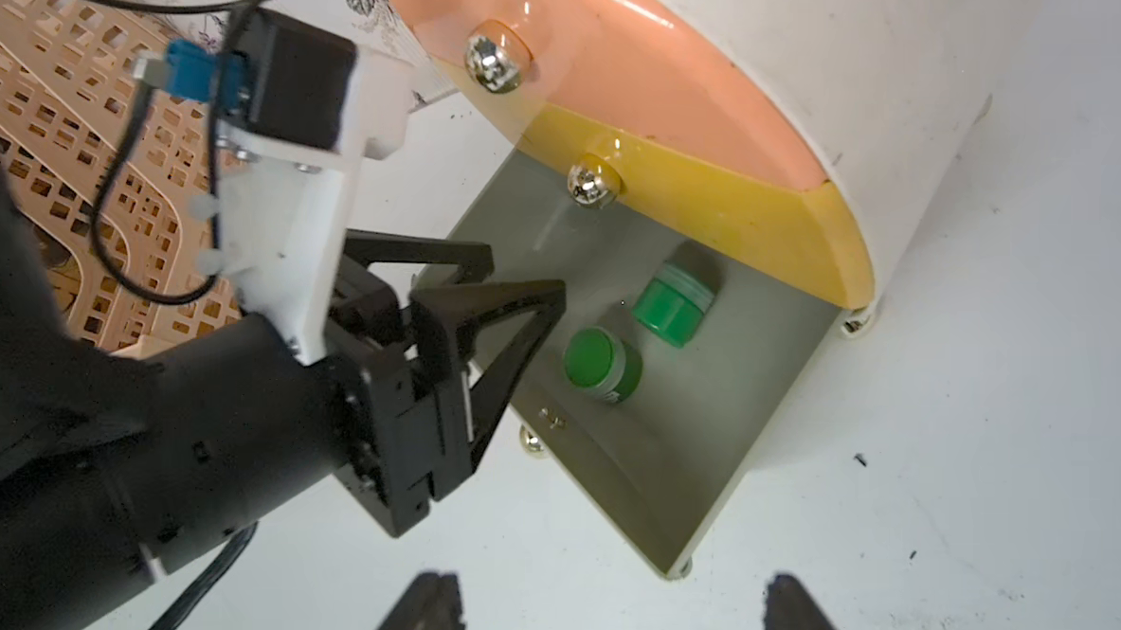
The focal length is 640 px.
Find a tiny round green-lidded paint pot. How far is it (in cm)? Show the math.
Location: (601, 360)
Opposite edges: (568, 345), (636, 386)
Apparent span = √((636 − 568)² + (386 − 345)²) = 79 px
Real span ≈ 4.4 cm
Distance = focal length × real span ÷ apparent span = 640 × 4.4 ÷ 79 = 35.6 cm
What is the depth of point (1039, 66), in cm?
33.8
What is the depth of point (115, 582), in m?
0.170
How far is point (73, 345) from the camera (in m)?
0.157
